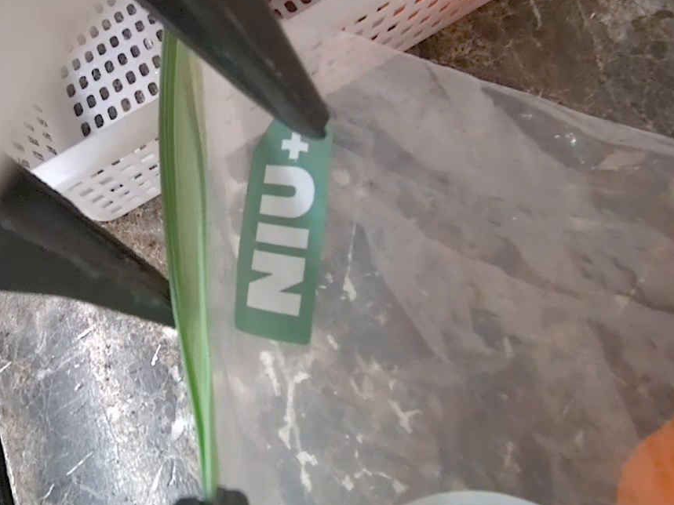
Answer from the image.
how much behind the surface at <183, 1> is the surface at <95, 37>
(A) 5.2 inches
(B) 8.8 inches
-> B
Which is closer to where the photo was taken from, the surface at <75, 438> or the surface at <607, 103>?
(A) the surface at <75, 438>
(B) the surface at <607, 103>
-> A
How much greater is the camera distance to the surface at <605, 132> than to the surface at <89, 441>?
(A) 1.7 inches
(B) 3.5 inches
(C) 15.8 inches
(D) 7.4 inches
-> A
Report the depth value at the surface at <53, 365>.
(A) 15.8 inches
(B) 10.0 inches
-> B
What's the distance between the surface at <89, 441> and the surface at <607, 103>?
(A) 7.9 inches
(B) 11.7 inches
(C) 17.4 inches
-> B
